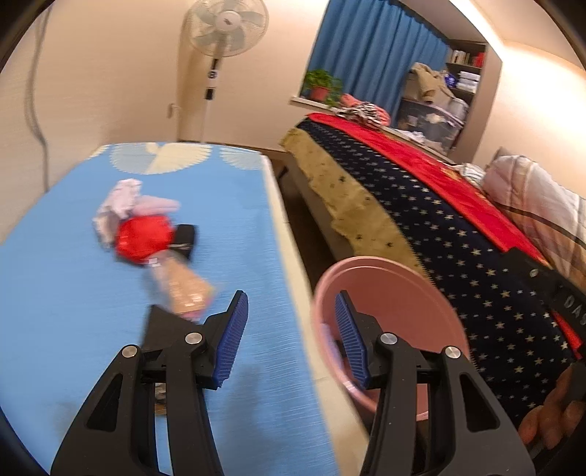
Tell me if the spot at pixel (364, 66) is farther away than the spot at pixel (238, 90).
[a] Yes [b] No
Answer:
[a] Yes
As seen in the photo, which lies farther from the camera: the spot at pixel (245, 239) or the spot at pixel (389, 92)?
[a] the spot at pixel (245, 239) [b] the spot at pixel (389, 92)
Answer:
[b] the spot at pixel (389, 92)
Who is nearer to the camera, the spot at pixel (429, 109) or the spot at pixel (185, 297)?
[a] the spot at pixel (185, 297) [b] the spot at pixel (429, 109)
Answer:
[a] the spot at pixel (185, 297)
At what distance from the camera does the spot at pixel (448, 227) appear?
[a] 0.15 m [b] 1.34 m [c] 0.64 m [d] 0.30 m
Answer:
[d] 0.30 m
